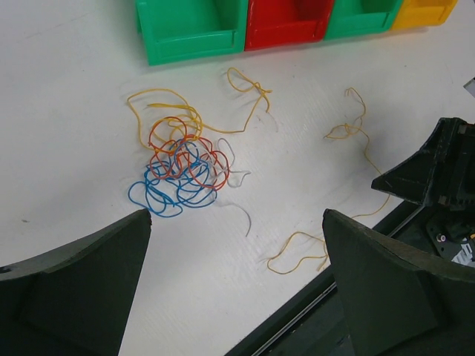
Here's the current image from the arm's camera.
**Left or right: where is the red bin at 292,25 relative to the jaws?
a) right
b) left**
a

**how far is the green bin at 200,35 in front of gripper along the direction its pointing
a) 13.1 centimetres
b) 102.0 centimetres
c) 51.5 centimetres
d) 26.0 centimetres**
d

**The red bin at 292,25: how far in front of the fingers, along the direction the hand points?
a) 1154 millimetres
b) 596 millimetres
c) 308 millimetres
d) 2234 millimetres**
c

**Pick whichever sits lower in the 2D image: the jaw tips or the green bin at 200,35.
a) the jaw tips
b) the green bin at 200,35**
a

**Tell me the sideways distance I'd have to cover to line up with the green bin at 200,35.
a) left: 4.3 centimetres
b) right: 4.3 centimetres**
a

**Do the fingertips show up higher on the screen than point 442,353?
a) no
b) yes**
b

